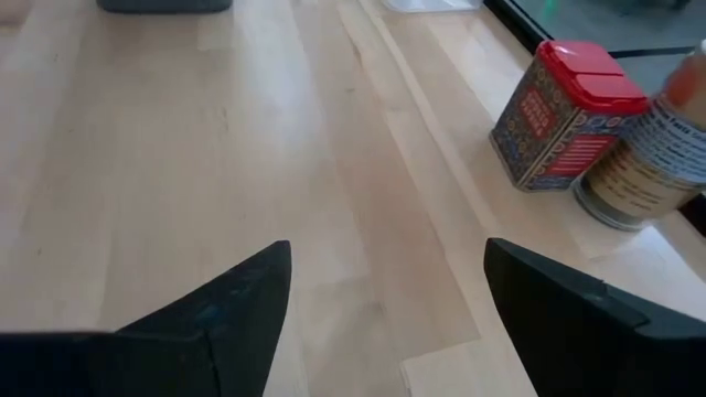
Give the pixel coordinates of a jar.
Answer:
(648, 154)

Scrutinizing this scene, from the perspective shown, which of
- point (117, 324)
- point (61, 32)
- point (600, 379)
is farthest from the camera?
point (61, 32)

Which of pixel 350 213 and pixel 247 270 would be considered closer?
pixel 247 270

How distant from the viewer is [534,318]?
0.08 m

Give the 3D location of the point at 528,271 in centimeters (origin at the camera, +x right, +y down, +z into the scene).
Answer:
(4.1, 1.7, 8.4)

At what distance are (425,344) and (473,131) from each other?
0.589ft

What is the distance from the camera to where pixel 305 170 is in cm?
24.7

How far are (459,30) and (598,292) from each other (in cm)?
38.8

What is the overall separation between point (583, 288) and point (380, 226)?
0.514 ft

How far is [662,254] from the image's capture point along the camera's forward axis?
0.786 ft

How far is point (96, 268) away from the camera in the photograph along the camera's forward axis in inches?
7.47

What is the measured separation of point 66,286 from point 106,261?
2.0 cm

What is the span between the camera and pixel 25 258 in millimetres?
189

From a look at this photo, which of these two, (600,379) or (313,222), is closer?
(600,379)

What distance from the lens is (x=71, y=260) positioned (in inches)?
7.50

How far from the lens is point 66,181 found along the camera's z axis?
0.22 metres

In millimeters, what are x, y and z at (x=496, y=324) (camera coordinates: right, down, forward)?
(79, 69, 197)

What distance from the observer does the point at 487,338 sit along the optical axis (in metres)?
0.19
